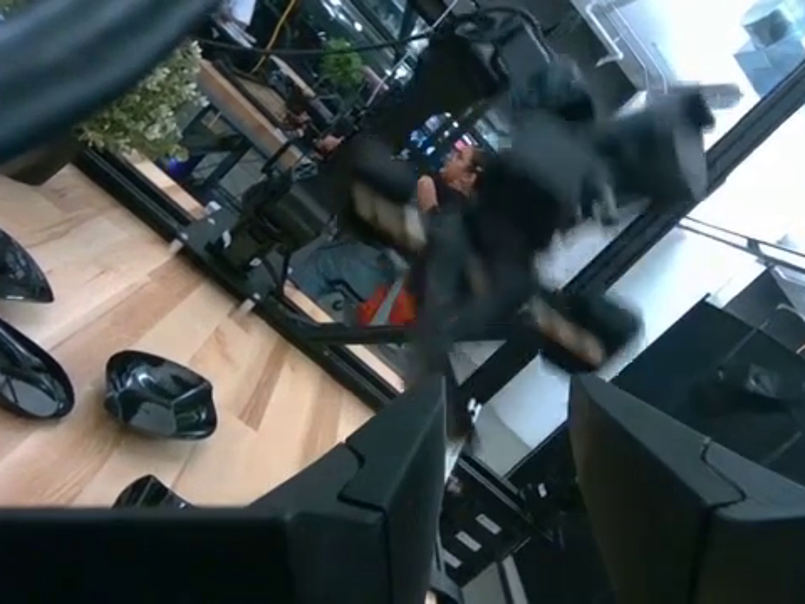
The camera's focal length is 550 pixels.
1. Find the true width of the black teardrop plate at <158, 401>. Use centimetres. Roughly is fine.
8 cm
